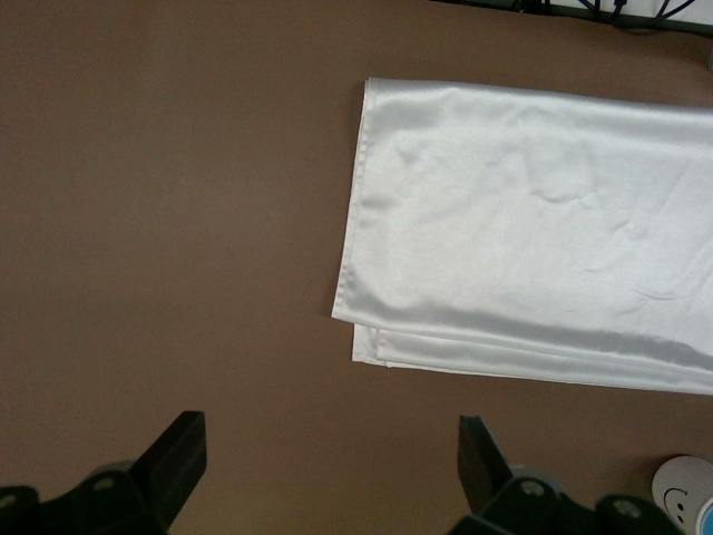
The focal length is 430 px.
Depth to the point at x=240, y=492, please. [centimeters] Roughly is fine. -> 58 cm
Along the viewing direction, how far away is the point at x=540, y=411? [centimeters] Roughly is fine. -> 56 cm
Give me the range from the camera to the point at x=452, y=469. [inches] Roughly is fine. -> 22 in
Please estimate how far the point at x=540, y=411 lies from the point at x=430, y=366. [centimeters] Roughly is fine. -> 16 cm
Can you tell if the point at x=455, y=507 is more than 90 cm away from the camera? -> no
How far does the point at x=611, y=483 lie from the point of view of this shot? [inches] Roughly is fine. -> 22 in
